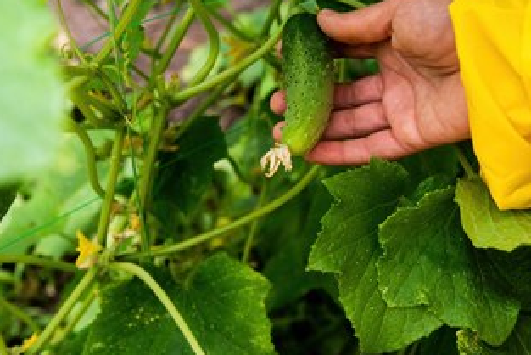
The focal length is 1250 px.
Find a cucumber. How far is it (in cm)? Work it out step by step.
Pixel: (302, 90)
Endpoints: (290, 170), (313, 14)
Apparent size = √((313 − 290)² + (170 − 14)²) = 158 px
Physical size ≈ 10.0 cm
Depth = focal length × physical size / apparent size = 1250 × 10.0 / 158 = 79.1 cm
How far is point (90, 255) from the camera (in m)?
0.832
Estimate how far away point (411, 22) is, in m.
0.781
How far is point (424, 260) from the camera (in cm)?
77.8
